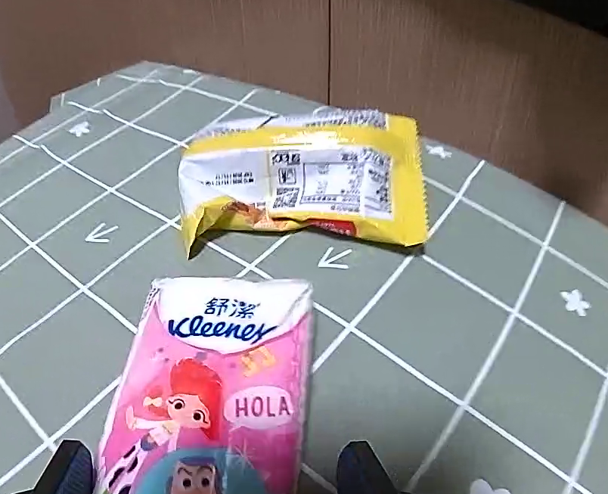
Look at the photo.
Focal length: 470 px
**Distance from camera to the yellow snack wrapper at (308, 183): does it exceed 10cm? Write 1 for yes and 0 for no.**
1

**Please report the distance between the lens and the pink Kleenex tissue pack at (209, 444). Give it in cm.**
approximately 9.8cm

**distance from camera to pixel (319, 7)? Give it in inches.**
approximately 9.7in

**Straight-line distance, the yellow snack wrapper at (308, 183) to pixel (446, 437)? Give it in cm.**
approximately 10.8cm

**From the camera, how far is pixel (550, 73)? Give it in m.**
approximately 0.194m

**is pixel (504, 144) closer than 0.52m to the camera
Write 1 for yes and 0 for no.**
1

